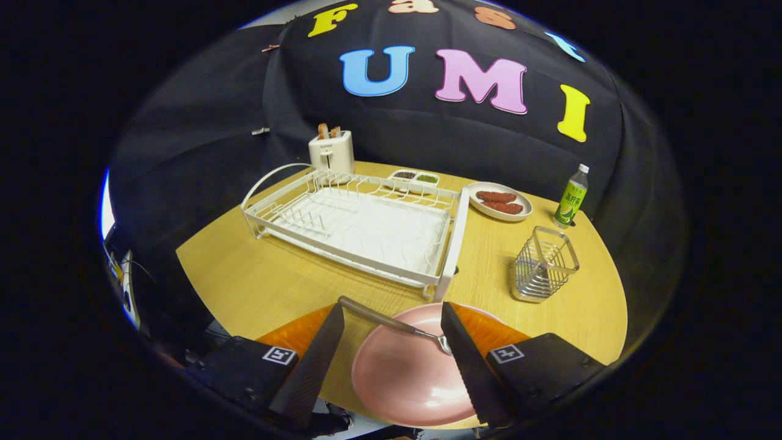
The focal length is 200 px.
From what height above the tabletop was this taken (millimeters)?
It's 257 millimetres up.
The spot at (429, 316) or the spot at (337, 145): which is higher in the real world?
It's the spot at (337, 145).
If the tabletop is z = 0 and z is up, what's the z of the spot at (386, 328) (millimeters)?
It's 19 millimetres up.
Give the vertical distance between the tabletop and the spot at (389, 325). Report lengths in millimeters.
Its height is 29 millimetres.
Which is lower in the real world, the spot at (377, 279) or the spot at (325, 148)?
The spot at (377, 279) is lower.
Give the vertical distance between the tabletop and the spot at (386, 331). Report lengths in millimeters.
Its height is 18 millimetres.
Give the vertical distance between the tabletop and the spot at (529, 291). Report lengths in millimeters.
It's 25 millimetres up.
